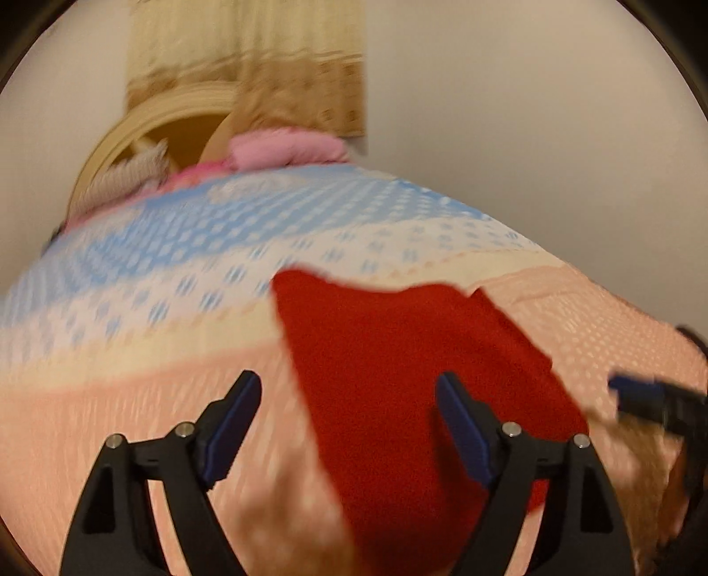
Q: Is pixel (359,75) nearer the camera than pixel (281,498) is?
A: no
Q: How far into the scene is pixel (301,416), counting from the camera in millimeters?
A: 188 millimetres
Q: Is pixel (270,102) nearer than 2000 millimetres to the camera or not?
A: yes
Q: I want to know how far pixel (409,478) is from the camera. Answer in millimeters.
A: 120 millimetres
Q: What depth does the camera see pixel (194,312) at in millimeters?
A: 287 millimetres
Q: what depth is pixel (356,84) at
Answer in millimeters.
A: 1337 millimetres
Q: What's the as-the-crow-flies distance from pixel (301,416) to pixel (356,84) in millimeters?
A: 1890 millimetres
